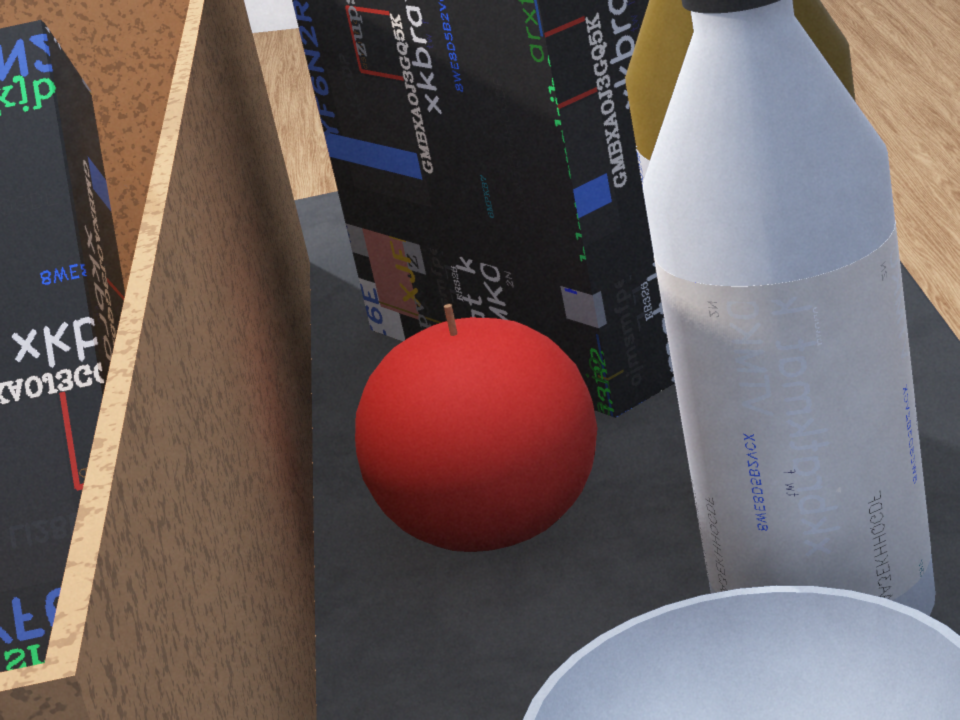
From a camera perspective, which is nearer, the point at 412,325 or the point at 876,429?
the point at 876,429

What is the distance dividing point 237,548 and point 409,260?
0.301 meters

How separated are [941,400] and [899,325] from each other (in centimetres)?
16.1

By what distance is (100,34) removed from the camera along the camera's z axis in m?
0.846

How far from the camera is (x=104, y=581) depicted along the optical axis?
12.68 inches

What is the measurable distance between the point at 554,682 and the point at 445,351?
0.473ft

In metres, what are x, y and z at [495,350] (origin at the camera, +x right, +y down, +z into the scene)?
(0.005, -0.003, 0.603)

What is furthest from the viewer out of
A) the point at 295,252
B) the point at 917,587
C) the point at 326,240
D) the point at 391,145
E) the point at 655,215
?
the point at 326,240

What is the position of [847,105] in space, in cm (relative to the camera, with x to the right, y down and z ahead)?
(9.5, -6.6, 49.3)

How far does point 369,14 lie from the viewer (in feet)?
2.345

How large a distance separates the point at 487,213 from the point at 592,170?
58mm

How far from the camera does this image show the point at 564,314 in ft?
2.285

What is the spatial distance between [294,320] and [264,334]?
119mm

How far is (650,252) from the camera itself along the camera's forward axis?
0.691 meters

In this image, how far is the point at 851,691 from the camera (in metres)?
0.502

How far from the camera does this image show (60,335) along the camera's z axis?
51.9 centimetres

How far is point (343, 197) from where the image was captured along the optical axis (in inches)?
30.96

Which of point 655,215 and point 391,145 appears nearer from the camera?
point 655,215

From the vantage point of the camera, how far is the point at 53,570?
19.85 inches

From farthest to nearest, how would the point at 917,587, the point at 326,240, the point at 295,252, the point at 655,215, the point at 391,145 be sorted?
1. the point at 326,240
2. the point at 295,252
3. the point at 391,145
4. the point at 917,587
5. the point at 655,215

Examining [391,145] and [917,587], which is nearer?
[917,587]

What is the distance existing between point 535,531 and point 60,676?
335mm

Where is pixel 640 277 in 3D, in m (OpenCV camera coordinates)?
(0.058, -0.030, 0.691)
